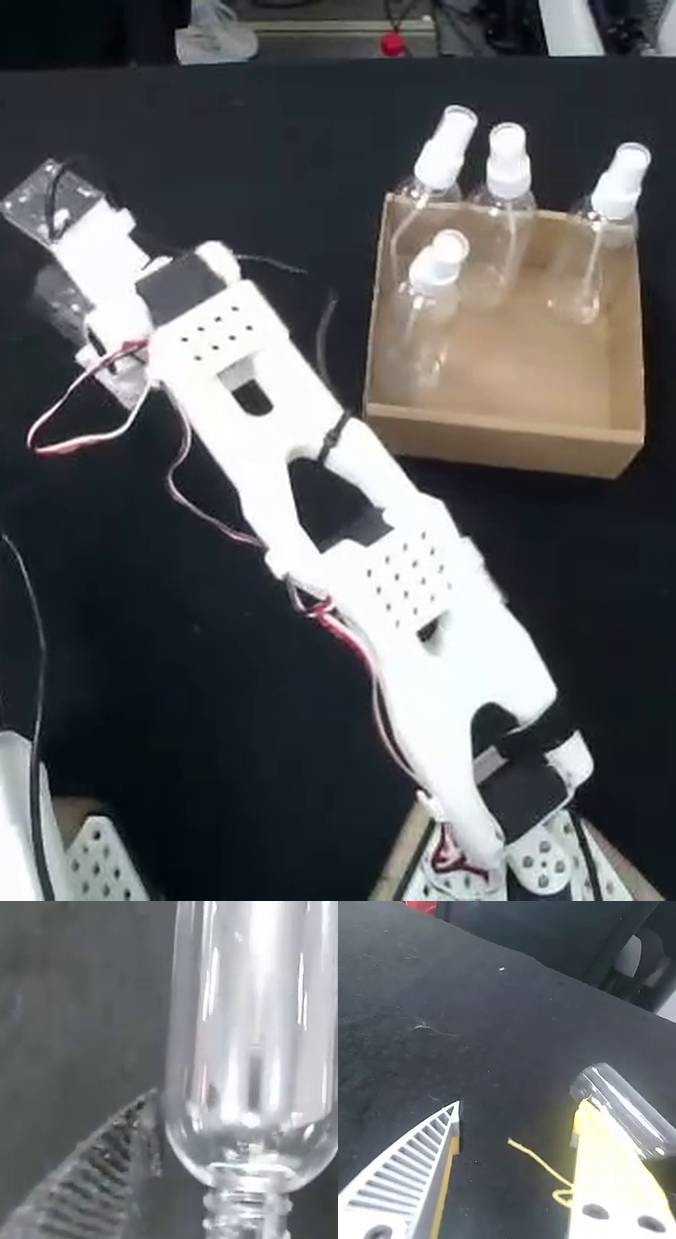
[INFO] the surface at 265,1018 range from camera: 110 mm
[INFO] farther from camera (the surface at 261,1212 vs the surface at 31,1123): the surface at 31,1123
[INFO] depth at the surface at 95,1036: 154 mm
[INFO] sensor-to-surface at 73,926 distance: 148 mm
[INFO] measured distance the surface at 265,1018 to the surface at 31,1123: 81 mm
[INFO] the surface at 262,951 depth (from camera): 111 mm
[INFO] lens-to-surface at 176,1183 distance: 158 mm
